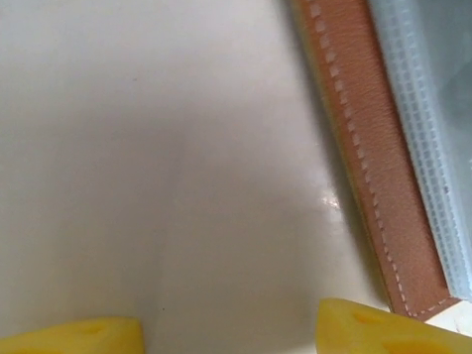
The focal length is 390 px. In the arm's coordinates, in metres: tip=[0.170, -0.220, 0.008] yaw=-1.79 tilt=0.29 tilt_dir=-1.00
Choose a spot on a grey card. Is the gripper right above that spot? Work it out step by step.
Grey card: pixel (464, 74)
Going straight down, the gripper lands at: (223, 318)
Error right in the image ≈ 0.049 m
Error up in the image ≈ 0.056 m
Image right, in the arm's axes = (cos(yaw), sin(yaw)) = (cos(-1.79), sin(-1.79)) = (-0.217, -0.976)
Image up, in the arm's axes = (-sin(yaw), cos(yaw)) = (0.976, -0.217)
Move = error right · image right + error up · image up = 0.049 · (-0.217, -0.976) + 0.056 · (0.976, -0.217) = (0.044, -0.060) m
Target = tip + move = (0.170, -0.220) + (0.044, -0.060) = (0.214, -0.280) m
Distance to move = √(0.044² + (-0.060)²) = 0.074 m
Lined up (within 0.02 m)? 0.074 ≥ 0.02, so no
